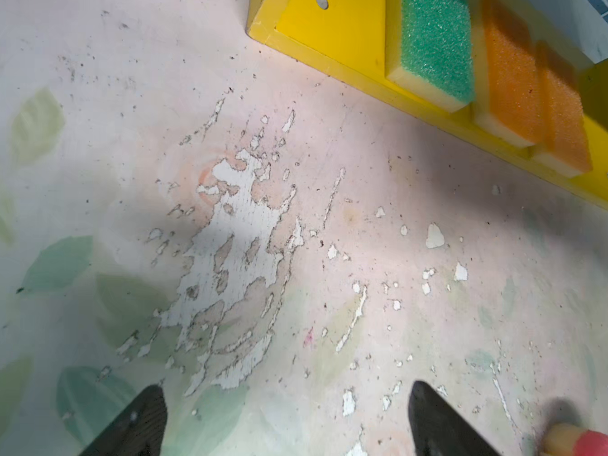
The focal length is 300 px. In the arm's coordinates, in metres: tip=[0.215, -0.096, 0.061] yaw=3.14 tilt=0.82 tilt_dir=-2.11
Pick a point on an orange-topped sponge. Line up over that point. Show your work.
Orange-topped sponge: at (562, 148)
Where the gripper would land: (222, 361)
Gap right in the picture: about 0.306 m
Gap up in the picture: about 0.147 m
Picture right, in the arm's axes = (cos(yaw), sin(yaw)) = (cos(3.14), sin(3.14)) = (-1.000, 0.002)
Picture up, in the arm's axes = (-sin(yaw), cos(yaw)) = (-0.002, -1.000)
Move = gap right * picture right + gap up * picture up = 0.306 * (-1.000, 0.002) + 0.147 * (-0.002, -1.000) = (-0.306, -0.146) m
Target = tip + move = (0.215, -0.096) + (-0.306, -0.146) = (-0.091, -0.242) m
Length of the move = sqrt((-0.306)^2 + (-0.146)^2) = 0.339 m
Lined up before moving (within 0.02 m)? 0.339 >= 0.02, so no
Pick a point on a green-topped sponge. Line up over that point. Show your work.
Green-topped sponge: at (429, 64)
Where the gripper would land: (222, 361)
Gap right in the picture: about 0.125 m
Gap up in the picture: about 0.166 m
Picture right, in the arm's axes = (cos(yaw), sin(yaw)) = (cos(3.14), sin(3.14)) = (-1.000, 0.002)
Picture up, in the arm's axes = (-sin(yaw), cos(yaw)) = (-0.002, -1.000)
Move = gap right * picture right + gap up * picture up = 0.125 * (-1.000, 0.002) + 0.166 * (-0.002, -1.000) = (-0.125, -0.166) m
Target = tip + move = (0.215, -0.096) + (-0.125, -0.166) = (0.090, -0.262) m
Length of the move = sqrt((-0.125)^2 + (-0.166)^2) = 0.208 m
Lined up before moving (within 0.02 m)? 0.208 >= 0.02, so no
